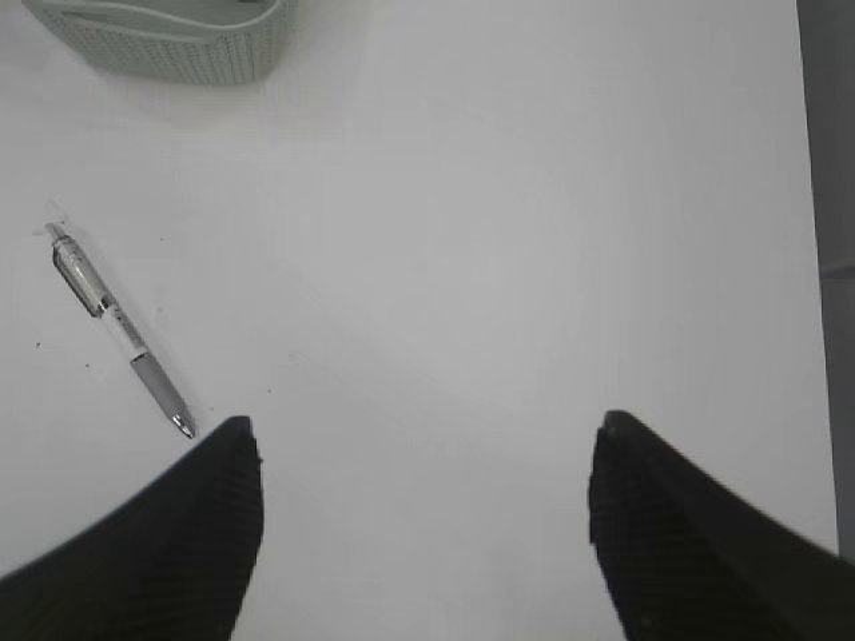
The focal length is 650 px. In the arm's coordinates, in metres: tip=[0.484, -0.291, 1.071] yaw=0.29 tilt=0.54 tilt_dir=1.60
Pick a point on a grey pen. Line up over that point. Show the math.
Grey pen: pixel (72, 263)
Spot straight below the gripper: (343, 380)
Error right in the image ≈ -0.155 m
Error up in the image ≈ 0.069 m
Image right, in the arm's axes = (cos(yaw), sin(yaw)) = (cos(0.29), sin(0.29)) = (0.958, 0.286)
Image up, in the arm's axes = (-sin(yaw), cos(yaw)) = (-0.286, 0.958)
Move = error right * image right + error up * image up = -0.155 * (0.958, 0.286) + 0.069 * (-0.286, 0.958) = (-0.168, 0.022) m
New position = tip + move = (0.484, -0.291) + (-0.168, 0.022) = (0.316, -0.269) m
Distance to move = sqrt((-0.168)^2 + 0.022^2) = 0.169 m
Lined up to begin with (within 0.02 m)? 0.169 >= 0.02, so no
